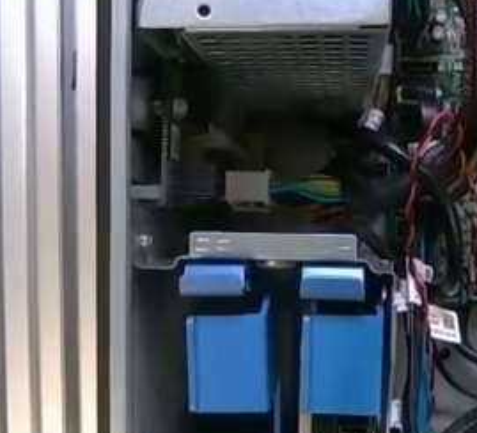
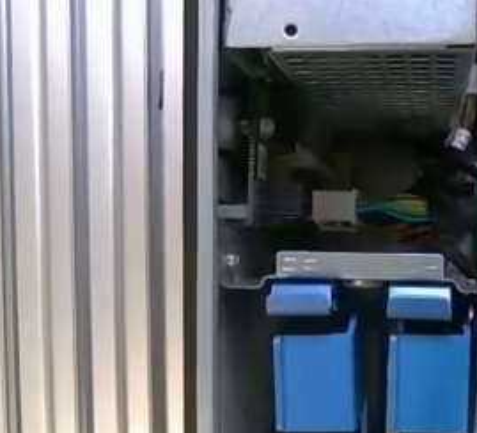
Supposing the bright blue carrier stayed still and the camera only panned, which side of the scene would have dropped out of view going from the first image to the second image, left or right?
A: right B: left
A: right

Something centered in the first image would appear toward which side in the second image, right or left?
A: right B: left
A: right

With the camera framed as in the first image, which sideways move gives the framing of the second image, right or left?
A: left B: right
A: left

